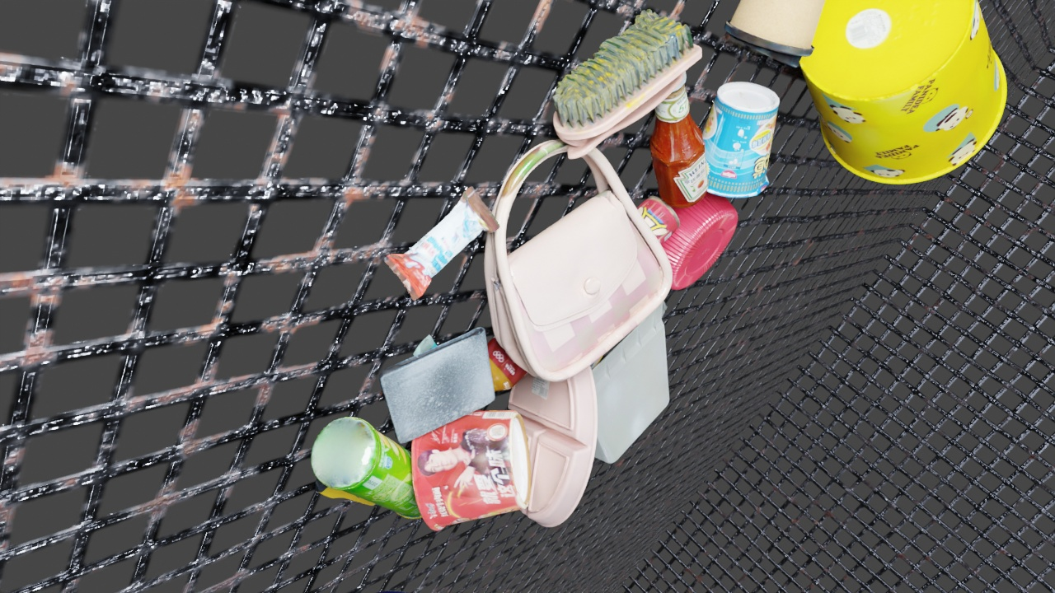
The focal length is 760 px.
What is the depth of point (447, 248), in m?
0.640
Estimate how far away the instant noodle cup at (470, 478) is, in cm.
85.1
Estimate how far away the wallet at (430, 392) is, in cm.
79.3
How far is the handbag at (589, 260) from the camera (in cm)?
75.2
